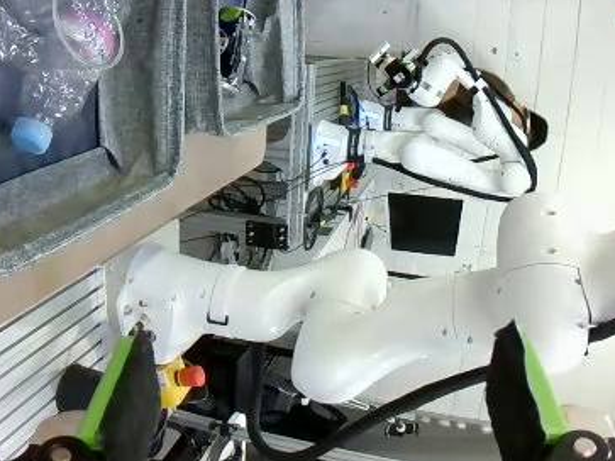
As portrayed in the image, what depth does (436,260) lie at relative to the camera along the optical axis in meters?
3.386

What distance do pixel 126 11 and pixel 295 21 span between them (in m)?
0.377

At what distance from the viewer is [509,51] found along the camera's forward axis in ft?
10.850

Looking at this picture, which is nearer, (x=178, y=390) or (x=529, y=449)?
(x=529, y=449)

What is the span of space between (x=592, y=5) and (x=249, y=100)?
2.963m

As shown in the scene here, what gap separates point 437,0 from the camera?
337.4 cm

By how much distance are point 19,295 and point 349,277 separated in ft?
1.711

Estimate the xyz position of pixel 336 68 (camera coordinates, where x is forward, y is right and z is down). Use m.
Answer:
(2.233, 0.109, -0.599)

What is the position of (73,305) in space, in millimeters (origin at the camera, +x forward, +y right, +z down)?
(832, -332, 111)

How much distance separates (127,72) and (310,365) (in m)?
0.481

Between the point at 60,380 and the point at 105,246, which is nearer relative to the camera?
the point at 105,246

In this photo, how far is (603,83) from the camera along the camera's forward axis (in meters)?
3.168

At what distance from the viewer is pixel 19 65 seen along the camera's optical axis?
0.441m

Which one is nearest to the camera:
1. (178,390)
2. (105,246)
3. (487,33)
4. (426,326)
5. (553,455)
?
(553,455)

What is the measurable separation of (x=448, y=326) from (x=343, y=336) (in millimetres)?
147

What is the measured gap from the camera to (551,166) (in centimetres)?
338.1

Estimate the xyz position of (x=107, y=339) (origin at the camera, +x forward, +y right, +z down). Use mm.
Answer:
(915, -309, 173)

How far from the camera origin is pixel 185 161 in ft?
2.576

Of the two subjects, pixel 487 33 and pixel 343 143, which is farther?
pixel 487 33

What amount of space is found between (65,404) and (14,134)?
20.15 inches

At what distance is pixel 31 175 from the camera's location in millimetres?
483

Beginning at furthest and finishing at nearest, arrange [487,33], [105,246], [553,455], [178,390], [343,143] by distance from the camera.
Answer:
[487,33]
[343,143]
[178,390]
[105,246]
[553,455]

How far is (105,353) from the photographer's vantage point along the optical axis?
917mm
